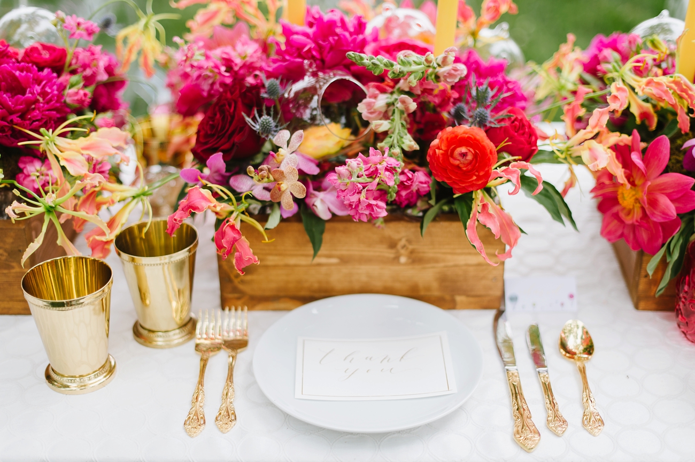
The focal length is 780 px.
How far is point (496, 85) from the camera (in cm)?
93.9
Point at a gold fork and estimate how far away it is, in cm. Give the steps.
Location: (233, 348)
Edges: (224, 431), (240, 306)
Apparent span = sqrt((240 - 224)**2 + (431 - 306)**2) = 126 px
True span ~ 15.2 cm
Depth = focal length * true span / apparent span = 780 * 15.2 / 126 = 94.1 cm
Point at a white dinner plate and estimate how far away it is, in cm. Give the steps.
Location: (364, 327)
Edges: (254, 360), (481, 360)
Apparent span = 481 - 254 = 227 px
True span ~ 26.7 cm
Depth = focal length * true span / apparent span = 780 * 26.7 / 227 = 91.7 cm
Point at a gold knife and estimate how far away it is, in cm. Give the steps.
Location: (514, 381)
Edges: (498, 310), (530, 450)
Apparent span = sqrt((530 - 498)**2 + (450 - 310)**2) = 144 px
True span ~ 16.0 cm
Depth = focal length * true span / apparent span = 780 * 16.0 / 144 = 86.7 cm
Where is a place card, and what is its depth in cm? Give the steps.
Location: (374, 367)
Edges: (298, 370), (452, 366)
Apparent span = sqrt((452 - 298)**2 + (370 - 366)**2) = 154 px
True span ~ 17.9 cm
Depth = focal length * true span / apparent span = 780 * 17.9 / 154 = 90.7 cm
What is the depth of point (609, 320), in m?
0.997
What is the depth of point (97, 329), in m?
0.853
